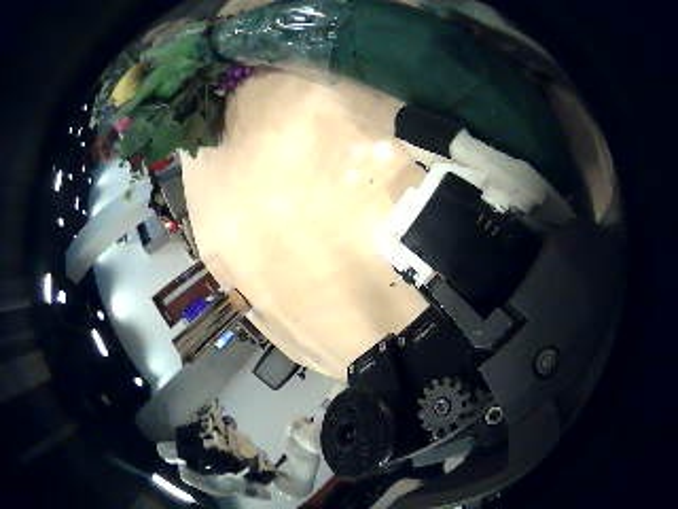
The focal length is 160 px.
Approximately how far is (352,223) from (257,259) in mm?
211

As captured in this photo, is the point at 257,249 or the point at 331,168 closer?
the point at 331,168

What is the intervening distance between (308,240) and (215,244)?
402 mm

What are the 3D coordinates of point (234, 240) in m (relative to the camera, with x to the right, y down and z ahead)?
(-0.207, -0.020, 0.298)

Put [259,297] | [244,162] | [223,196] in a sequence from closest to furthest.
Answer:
[244,162] → [223,196] → [259,297]

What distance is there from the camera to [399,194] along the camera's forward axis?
0.327ft

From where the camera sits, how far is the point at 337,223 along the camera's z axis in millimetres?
139

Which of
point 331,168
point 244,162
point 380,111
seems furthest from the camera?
point 244,162

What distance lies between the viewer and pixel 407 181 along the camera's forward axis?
0.09 m

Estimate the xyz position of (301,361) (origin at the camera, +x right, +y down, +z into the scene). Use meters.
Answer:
(-0.127, 0.434, 0.542)

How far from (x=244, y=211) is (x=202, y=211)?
267 mm

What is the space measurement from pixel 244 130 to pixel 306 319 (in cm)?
30.4

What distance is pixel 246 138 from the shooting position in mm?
145

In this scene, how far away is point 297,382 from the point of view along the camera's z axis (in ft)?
5.84

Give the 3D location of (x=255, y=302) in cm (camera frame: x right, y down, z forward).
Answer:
(-23.3, 15.3, 43.2)

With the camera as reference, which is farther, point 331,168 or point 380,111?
point 331,168

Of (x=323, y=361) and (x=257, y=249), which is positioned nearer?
(x=257, y=249)

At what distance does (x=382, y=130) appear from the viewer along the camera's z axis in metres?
0.08

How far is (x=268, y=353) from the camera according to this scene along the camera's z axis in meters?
1.72

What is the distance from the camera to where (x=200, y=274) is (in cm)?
323.0

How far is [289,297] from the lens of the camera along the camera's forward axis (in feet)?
0.90

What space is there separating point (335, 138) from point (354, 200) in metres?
0.05

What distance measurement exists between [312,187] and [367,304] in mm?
132
